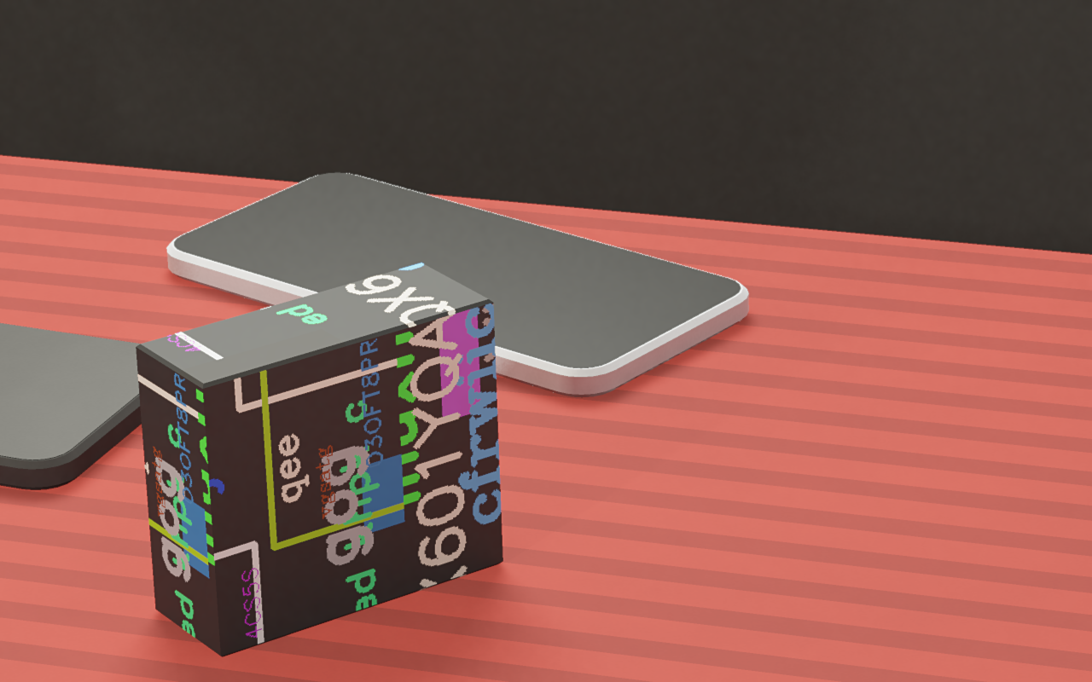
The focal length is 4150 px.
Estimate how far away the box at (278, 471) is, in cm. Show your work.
Real size: about 8.4 cm
Edge pixels: (149, 509), (496, 409)
Size in pixels = sqrt((496 - 149)^2 + (509 - 409)^2) = 361 px
Depth = focal length * real size / size in pixels = 4150 * 8.4 / 361 = 96.6 cm
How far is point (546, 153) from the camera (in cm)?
157.7
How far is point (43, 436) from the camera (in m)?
1.044
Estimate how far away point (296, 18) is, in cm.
158.8
